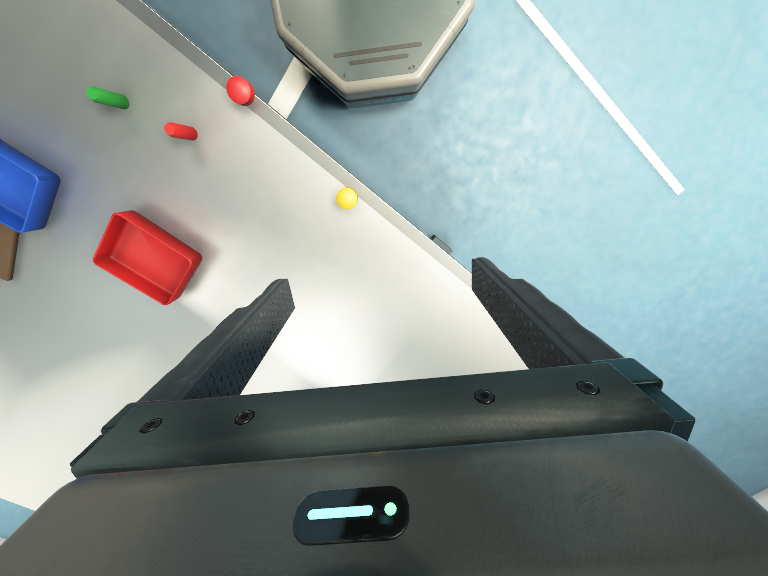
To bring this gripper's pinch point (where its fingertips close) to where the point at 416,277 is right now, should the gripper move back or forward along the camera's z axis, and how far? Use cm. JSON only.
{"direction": "forward", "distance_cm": 23.3}

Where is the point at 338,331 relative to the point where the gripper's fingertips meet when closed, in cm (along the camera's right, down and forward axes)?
(-7.2, 7.4, 26.8)

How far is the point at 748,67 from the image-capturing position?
41.10 inches

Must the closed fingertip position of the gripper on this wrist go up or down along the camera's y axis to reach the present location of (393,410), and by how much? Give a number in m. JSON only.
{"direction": "down", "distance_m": 0.032}

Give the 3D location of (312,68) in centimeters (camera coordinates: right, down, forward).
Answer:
(-21.2, -65.2, 86.5)

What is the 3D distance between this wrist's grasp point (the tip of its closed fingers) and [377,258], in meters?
0.225

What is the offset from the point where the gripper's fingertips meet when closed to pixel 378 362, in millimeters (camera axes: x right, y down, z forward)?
(-7, 131, 291)

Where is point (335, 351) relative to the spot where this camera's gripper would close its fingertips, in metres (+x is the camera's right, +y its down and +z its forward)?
(-0.079, 0.110, 0.283)

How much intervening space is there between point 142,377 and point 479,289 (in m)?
0.604

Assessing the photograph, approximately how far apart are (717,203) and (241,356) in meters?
1.866

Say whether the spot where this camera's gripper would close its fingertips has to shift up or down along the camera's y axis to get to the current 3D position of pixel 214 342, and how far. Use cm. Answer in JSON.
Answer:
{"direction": "down", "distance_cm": 2.7}

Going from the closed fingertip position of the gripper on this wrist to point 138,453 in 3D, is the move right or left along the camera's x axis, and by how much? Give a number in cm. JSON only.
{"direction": "left", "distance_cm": 5.3}

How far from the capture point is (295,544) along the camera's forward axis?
45mm

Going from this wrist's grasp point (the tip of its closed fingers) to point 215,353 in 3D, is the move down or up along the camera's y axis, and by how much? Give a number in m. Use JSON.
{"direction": "down", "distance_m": 0.030}

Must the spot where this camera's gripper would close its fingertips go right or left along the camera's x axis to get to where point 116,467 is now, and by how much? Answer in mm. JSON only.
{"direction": "left", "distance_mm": 56}

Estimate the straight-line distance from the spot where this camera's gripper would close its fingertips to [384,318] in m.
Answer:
0.264

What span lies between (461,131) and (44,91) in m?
1.107

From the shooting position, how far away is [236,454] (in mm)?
62

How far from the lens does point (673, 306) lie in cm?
140.3

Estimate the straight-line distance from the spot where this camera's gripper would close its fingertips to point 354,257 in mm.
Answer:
228
